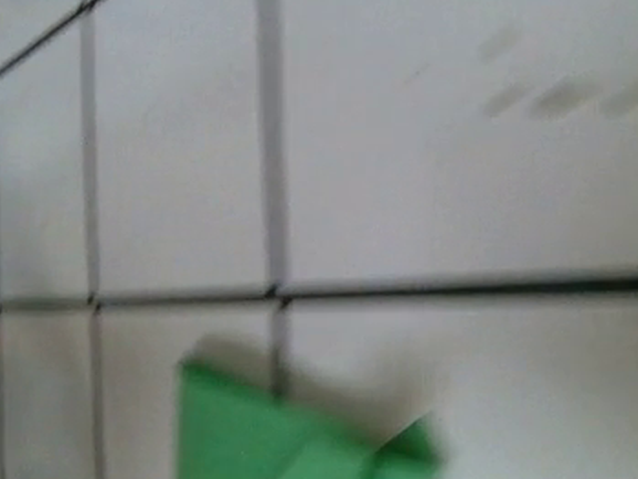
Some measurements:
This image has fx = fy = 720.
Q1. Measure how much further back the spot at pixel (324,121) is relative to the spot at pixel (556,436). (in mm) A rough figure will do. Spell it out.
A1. Forty-four millimetres

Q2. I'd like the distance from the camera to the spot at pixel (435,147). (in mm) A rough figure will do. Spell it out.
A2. One hundred thirty-three millimetres

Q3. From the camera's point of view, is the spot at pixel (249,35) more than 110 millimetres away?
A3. Yes

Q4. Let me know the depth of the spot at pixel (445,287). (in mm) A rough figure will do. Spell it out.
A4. One hundred thirty millimetres

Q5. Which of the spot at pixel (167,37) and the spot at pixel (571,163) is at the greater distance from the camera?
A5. The spot at pixel (167,37)

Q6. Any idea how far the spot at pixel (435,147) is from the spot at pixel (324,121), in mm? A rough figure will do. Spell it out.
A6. Thirty-two millimetres

